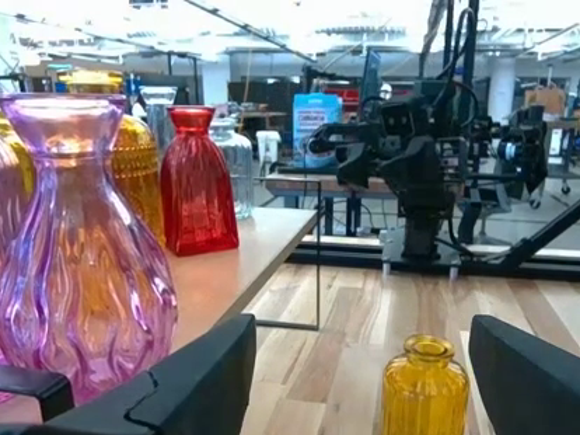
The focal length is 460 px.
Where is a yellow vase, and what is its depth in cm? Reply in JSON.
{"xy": [426, 379], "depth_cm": 31.1}
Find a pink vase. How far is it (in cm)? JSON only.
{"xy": [87, 293], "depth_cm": 15.3}
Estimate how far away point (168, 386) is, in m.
0.07
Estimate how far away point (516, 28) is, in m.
4.79
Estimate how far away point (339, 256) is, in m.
0.78
